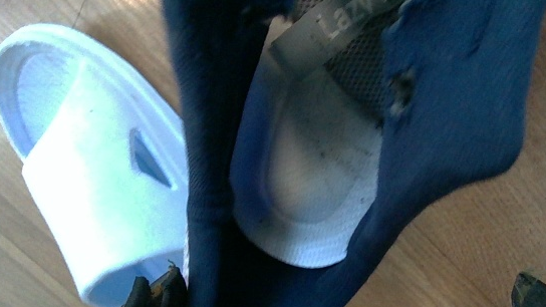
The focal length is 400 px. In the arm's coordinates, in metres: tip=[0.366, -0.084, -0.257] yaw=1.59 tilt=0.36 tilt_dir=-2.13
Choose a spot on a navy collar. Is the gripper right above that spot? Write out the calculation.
Navy collar: pixel (215, 254)
Going straight down, the gripper lands at: (344, 282)
Error right in the picture ≈ -0.030 m
Error up in the picture ≈ 0.010 m
Picture right, in the arm's axes = (cos(yaw), sin(yaw)) = (cos(1.59), sin(1.59)) = (-0.019, 1.000)
Picture up, in the arm's axes = (-sin(yaw), cos(yaw)) = (-1.000, -0.019)
Move = error right × picture right + error up × picture up = -0.030 × (-0.019, 1.000) + 0.010 × (-1.000, -0.019) = (-0.009, -0.030) m
Goal = tip + move = (0.366, -0.084) + (-0.009, -0.030) = (0.357, -0.114) m
Length of the move = √((-0.009)² + (-0.030)²) = 0.031 m
Lined up (within 0.02 m)? 0.031 ≥ 0.02, so no
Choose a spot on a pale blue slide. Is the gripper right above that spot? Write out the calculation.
Pale blue slide: pixel (90, 174)
Going straight down, the gripper lands at: (344, 282)
Error right in the picture ≈ -0.130 m
Error up in the picture ≈ 0.002 m
Picture right, in the arm's axes = (cos(yaw), sin(yaw)) = (cos(1.59), sin(1.59)) = (-0.019, 1.000)
Picture up, in the arm's axes = (-sin(yaw), cos(yaw)) = (-1.000, -0.019)
Move = error right × picture right + error up × picture up = -0.130 × (-0.019, 1.000) + 0.002 × (-1.000, -0.019) = (0.000, -0.130) m
Goal = tip + move = (0.366, -0.084) + (0.000, -0.130) = (0.366, -0.214) m
Length of the move = √(0.000² + (-0.130)²) = 0.130 m
Lined up (within 0.02 m)? 0.130 ≥ 0.02, so no
